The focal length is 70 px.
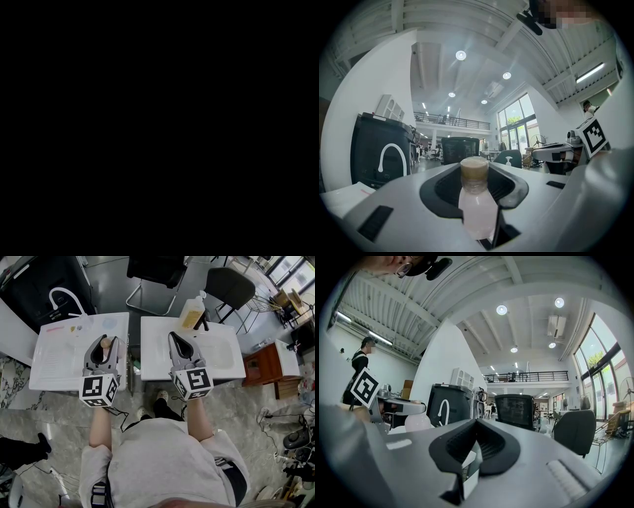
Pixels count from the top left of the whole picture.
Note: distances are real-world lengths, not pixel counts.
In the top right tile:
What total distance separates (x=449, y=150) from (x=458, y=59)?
5.306m

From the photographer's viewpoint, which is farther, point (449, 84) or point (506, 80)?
point (449, 84)

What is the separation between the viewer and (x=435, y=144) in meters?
4.935

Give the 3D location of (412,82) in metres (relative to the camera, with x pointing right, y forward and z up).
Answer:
(-4.818, 4.135, 3.290)

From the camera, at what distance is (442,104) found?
6.499 metres

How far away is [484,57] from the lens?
3480 mm

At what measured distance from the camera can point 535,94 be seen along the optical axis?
3588 mm

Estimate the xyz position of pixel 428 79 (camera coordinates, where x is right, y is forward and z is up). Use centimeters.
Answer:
(-350.6, 450.1, 351.3)

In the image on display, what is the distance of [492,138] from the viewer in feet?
22.152

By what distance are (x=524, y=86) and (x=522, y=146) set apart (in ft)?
13.555

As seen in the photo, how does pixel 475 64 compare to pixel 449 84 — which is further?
pixel 449 84

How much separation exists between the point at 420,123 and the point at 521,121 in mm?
7323

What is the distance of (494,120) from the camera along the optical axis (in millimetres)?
6930

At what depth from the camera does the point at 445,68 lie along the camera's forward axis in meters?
4.095

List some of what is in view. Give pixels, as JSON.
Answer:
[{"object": "bottle", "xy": [477, 209]}]

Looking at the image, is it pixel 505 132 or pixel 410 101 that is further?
pixel 505 132

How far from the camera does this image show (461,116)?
7.006m

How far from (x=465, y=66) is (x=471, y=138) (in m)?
5.120
